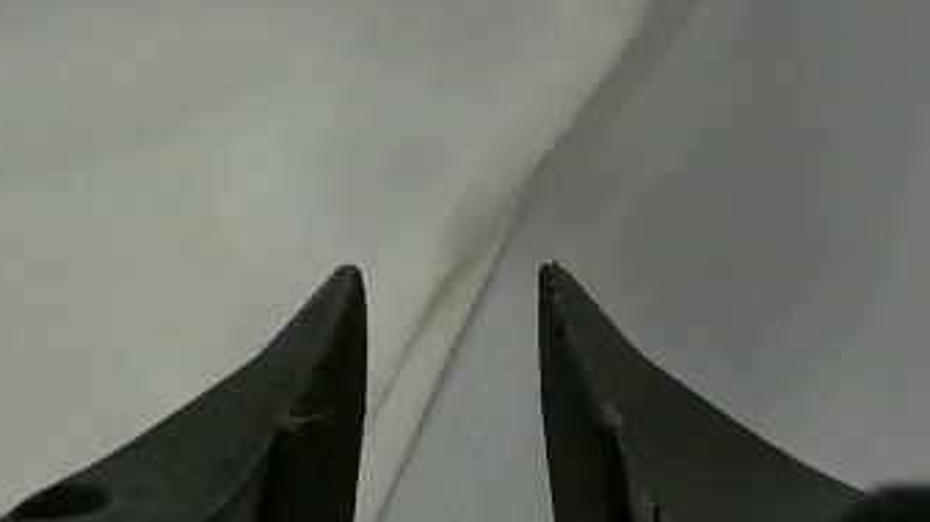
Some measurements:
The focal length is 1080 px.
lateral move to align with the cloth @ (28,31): 7.4 cm left.
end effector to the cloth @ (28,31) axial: 5.7 cm.
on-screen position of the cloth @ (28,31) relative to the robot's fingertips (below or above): Above.
